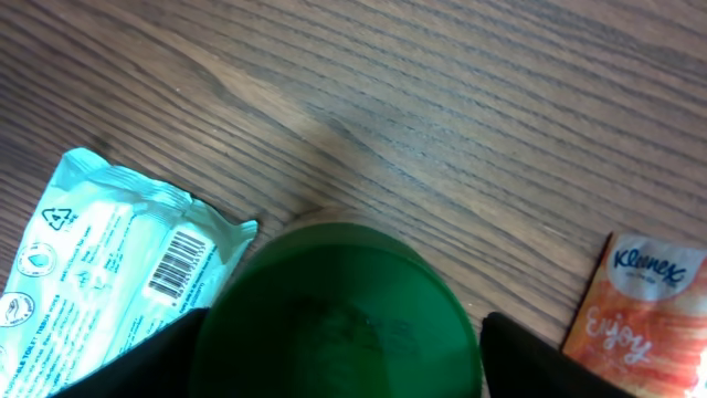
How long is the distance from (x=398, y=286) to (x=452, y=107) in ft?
0.365

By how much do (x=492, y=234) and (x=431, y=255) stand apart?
3.0 centimetres

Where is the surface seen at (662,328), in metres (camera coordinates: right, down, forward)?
(0.113, 0.048, 0.129)

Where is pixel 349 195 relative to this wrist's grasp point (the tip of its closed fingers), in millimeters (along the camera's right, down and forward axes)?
(0, -36, 67)

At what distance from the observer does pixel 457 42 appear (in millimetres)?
160

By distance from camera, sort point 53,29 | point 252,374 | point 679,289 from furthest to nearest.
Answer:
point 53,29, point 679,289, point 252,374

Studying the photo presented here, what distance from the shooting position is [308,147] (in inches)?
6.28

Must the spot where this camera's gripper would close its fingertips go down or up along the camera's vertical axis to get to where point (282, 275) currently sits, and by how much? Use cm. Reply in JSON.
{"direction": "up", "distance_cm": 1.9}

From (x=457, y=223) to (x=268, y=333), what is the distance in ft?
0.375

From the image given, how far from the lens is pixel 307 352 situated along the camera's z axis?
0.073 meters

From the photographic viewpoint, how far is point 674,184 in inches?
6.62

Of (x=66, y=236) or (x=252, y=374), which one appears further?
(x=66, y=236)

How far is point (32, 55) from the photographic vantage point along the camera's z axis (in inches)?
5.98

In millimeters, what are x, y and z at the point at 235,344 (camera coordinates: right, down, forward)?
(-23, 29, 72)

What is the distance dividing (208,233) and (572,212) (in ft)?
0.536

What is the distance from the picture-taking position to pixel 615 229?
0.551 ft

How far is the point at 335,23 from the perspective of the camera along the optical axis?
15.7 cm

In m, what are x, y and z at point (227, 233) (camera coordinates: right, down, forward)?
(-0.052, 0.015, 0.152)

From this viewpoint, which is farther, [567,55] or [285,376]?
[567,55]

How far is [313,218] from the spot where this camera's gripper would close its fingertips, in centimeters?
7.3

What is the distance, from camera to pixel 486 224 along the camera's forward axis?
16.5 centimetres

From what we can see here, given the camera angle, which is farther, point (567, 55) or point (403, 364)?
point (567, 55)

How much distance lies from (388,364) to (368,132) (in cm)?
10.7

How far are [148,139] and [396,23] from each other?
12.1 centimetres

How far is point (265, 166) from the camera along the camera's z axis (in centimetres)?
15.9

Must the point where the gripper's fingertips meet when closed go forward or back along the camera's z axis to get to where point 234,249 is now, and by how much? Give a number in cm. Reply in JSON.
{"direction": "forward", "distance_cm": 5.3}

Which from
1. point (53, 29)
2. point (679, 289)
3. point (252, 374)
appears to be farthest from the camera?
point (53, 29)
